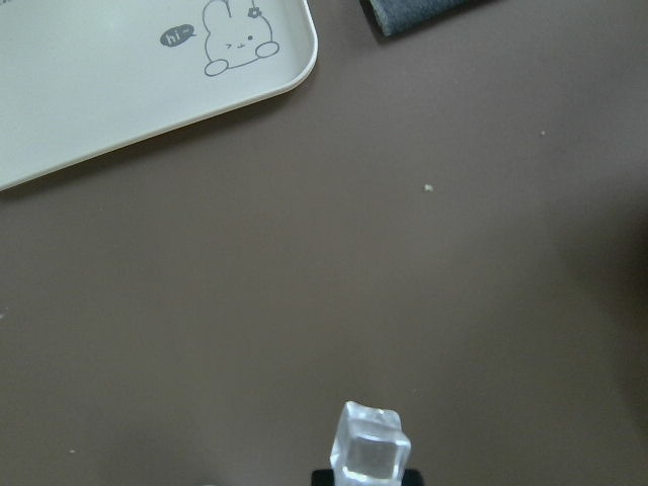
camera to the spot at pixel (166, 38) distance pls
Use cm.
Around 36.7 centimeters.
What depth would a depth sensor at the camera report for the spot at pixel (235, 286) (cm)?
Around 32.9 centimeters.
Give me the range from the camera to the spot at pixel (205, 455). Use cm.
Around 31.4 centimeters.
Would you say the spot at pixel (320, 106) lies more than 20 centimeters from where the camera is? Answer yes or no.
Yes.
Tell me how far into the scene the spot at pixel (49, 412) sits, measured from the camera. Use cm.
Around 33.7 centimeters.
camera to the spot at pixel (345, 59) distance pls
Use cm.
Around 34.2 centimeters.
Find the depth of the spot at pixel (42, 154). Use cm.
Around 36.8 centimeters.
